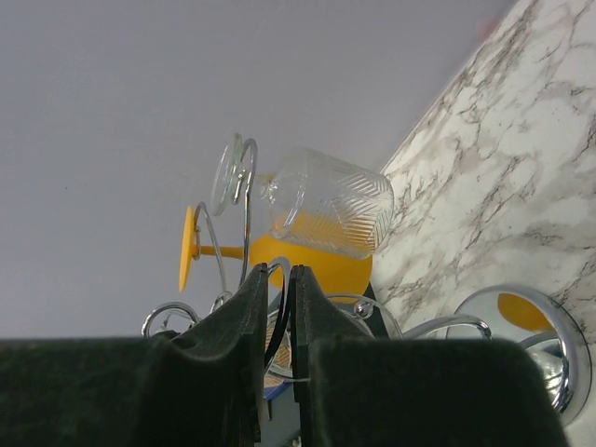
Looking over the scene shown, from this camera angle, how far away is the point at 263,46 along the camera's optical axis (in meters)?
0.499

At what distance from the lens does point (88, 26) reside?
45.2cm

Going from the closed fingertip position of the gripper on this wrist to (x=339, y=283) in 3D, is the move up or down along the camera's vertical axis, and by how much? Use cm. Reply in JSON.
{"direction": "down", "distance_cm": 3.7}

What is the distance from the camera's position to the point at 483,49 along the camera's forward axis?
52.1 centimetres

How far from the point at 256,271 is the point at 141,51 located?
1.538 ft

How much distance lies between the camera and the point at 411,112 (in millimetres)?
603

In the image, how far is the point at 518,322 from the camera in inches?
15.15

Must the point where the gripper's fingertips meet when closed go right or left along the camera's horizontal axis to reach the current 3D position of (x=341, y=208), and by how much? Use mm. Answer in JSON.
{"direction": "right", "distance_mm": 32}

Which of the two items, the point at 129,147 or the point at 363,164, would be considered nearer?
the point at 129,147

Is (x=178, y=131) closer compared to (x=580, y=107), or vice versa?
(x=580, y=107)

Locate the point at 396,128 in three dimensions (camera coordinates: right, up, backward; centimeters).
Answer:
(16.3, 16.7, -62.1)

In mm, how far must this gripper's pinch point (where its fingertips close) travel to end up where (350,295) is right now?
240

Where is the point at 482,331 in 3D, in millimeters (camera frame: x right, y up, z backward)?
(203, -118, -404)

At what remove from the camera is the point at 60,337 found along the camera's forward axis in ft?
3.037

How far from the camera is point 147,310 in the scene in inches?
35.40

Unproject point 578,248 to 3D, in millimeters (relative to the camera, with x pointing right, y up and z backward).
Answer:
(273, -22, -355)

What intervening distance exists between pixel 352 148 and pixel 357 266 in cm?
32.8

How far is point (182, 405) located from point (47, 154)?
65.8 centimetres

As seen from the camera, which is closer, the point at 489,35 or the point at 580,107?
the point at 580,107

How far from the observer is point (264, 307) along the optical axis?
0.344 feet

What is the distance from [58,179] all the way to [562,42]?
29.28 inches

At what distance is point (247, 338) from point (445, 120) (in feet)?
1.853

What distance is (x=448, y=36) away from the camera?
1.721 ft

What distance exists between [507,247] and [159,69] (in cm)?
50.5

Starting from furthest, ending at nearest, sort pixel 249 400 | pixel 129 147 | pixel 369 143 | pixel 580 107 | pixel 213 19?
pixel 369 143, pixel 129 147, pixel 213 19, pixel 580 107, pixel 249 400

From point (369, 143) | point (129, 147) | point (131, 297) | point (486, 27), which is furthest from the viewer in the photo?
point (131, 297)

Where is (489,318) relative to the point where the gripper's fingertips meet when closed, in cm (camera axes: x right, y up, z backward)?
(22.1, -8.5, -26.4)
